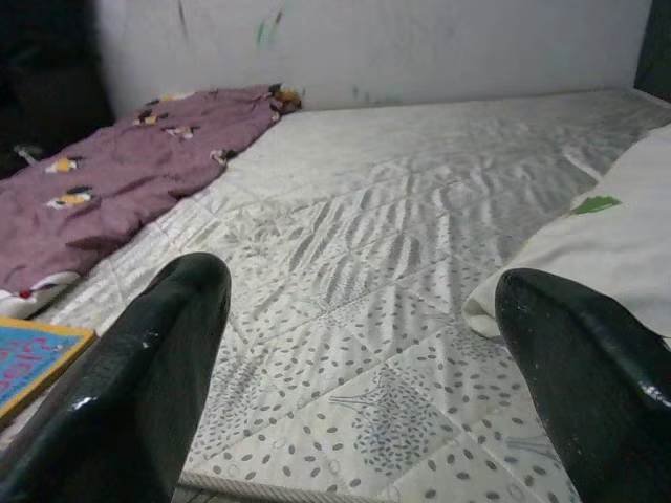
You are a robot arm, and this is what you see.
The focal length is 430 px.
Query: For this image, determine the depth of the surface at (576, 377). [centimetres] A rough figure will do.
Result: Roughly 7 centimeters.
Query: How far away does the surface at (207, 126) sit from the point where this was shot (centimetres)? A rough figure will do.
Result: It's about 135 centimeters away.
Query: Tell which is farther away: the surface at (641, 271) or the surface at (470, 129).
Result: Probably the surface at (470, 129).
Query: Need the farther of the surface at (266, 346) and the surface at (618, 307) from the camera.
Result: That would be the surface at (266, 346).
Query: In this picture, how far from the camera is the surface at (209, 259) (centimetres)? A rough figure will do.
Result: Looks like 10 centimeters.
